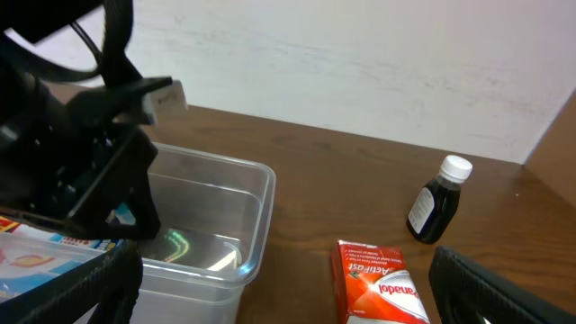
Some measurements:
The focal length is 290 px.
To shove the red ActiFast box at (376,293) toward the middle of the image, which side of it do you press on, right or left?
right
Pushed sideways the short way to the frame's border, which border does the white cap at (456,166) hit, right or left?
right
